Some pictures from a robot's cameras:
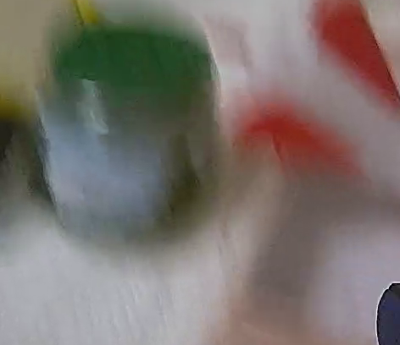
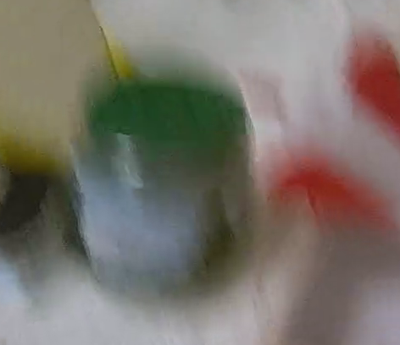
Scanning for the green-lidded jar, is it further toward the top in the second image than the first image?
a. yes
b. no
b
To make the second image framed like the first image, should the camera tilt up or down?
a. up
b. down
b
